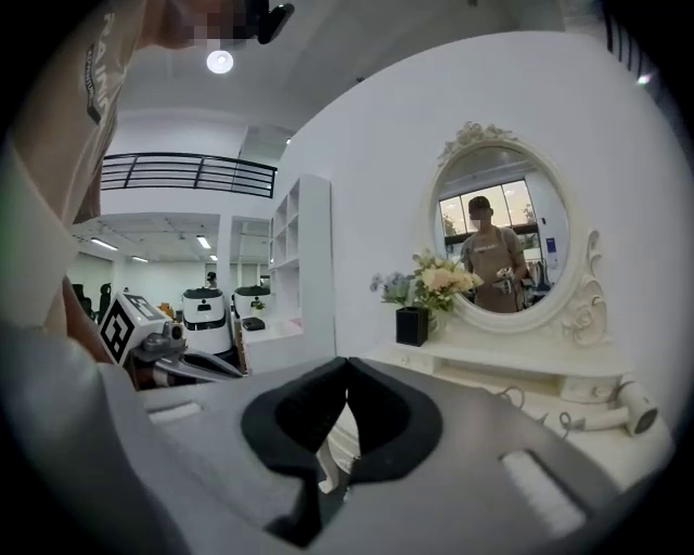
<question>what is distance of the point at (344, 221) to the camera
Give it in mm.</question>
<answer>Approximately 1108 mm</answer>
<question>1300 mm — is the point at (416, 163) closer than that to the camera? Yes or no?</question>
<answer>Yes</answer>
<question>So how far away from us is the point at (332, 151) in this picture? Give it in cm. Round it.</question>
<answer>Approximately 125 cm</answer>
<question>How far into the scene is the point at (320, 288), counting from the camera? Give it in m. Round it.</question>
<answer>Approximately 1.17 m</answer>
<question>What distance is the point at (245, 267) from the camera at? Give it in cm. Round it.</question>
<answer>Approximately 435 cm</answer>
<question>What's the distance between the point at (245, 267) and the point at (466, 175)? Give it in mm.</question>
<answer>Approximately 5162 mm</answer>
